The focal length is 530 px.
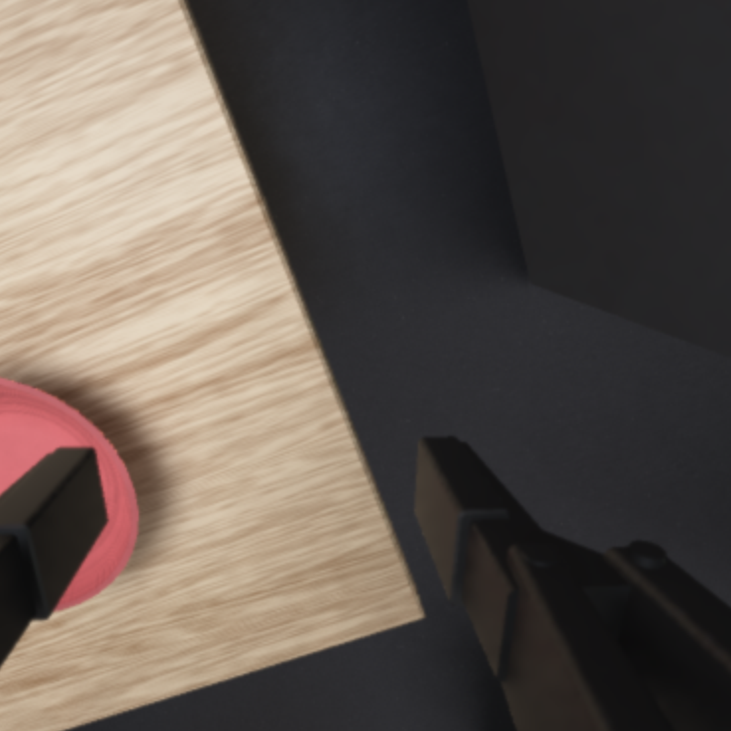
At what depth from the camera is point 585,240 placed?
68.7 centimetres

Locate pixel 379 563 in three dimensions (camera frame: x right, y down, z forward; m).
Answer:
(0.006, 0.114, 0.296)

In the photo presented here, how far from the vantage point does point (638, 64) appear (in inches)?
19.61

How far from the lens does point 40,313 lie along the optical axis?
0.234 metres

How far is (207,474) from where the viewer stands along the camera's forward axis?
10.53 inches

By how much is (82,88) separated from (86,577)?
0.730ft

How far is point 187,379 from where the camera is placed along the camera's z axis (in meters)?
0.252

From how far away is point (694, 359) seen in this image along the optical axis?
3.247 ft

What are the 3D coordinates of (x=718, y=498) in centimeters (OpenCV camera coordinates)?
(67.2, 26.3, 108.5)

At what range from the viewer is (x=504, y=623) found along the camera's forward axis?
0.238ft

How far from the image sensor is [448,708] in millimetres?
1181

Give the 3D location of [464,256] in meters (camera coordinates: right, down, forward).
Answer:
(0.150, -0.168, 0.887)

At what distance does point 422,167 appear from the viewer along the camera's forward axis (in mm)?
841

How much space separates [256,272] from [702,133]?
0.392m
